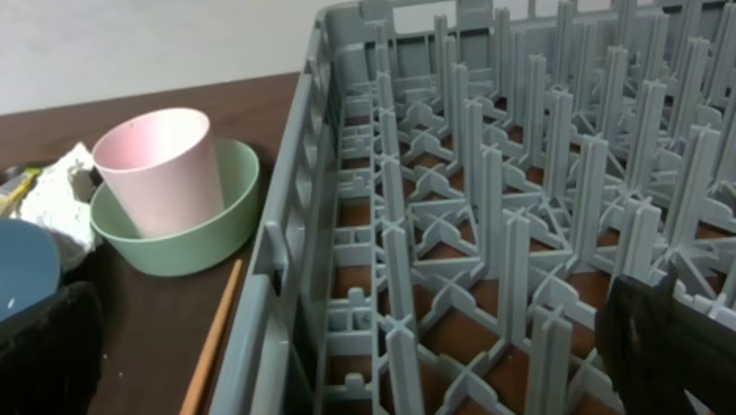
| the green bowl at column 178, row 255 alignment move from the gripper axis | 0.10 m left, then 0.13 m down |
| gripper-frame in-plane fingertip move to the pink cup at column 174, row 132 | 0.12 m left, then 0.07 m down |
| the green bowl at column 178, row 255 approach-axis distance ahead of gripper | 0.19 m |
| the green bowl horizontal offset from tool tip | 0.10 m left |
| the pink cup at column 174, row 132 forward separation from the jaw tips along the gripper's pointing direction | 0.25 m |
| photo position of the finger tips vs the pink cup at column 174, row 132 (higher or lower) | lower |
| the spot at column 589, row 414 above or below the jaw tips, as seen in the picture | below |
